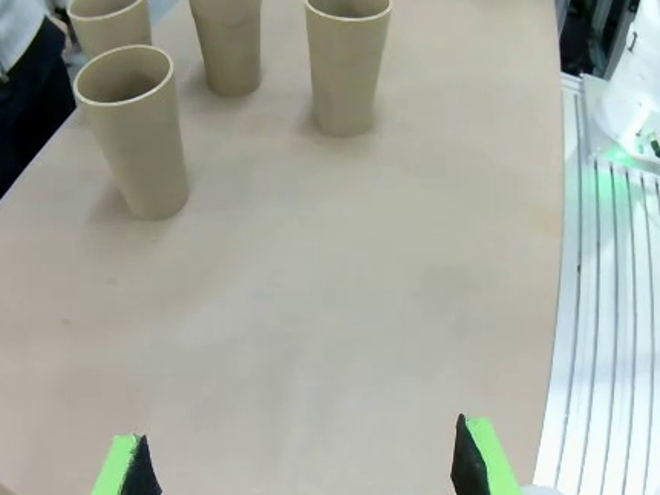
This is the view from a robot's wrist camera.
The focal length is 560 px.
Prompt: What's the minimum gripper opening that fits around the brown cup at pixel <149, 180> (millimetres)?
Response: About 72 mm across.

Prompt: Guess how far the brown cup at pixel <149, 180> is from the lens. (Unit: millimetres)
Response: Looks like 511 mm.

